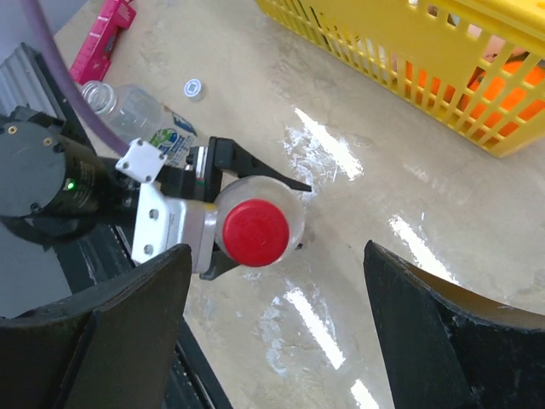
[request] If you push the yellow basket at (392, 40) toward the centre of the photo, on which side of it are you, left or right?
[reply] right
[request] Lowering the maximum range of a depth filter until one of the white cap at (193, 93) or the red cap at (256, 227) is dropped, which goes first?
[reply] the white cap
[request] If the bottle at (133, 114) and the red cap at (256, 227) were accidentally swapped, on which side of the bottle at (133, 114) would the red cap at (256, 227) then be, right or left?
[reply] left
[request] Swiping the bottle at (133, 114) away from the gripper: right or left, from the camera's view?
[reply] left
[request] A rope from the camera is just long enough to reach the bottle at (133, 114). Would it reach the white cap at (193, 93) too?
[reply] no
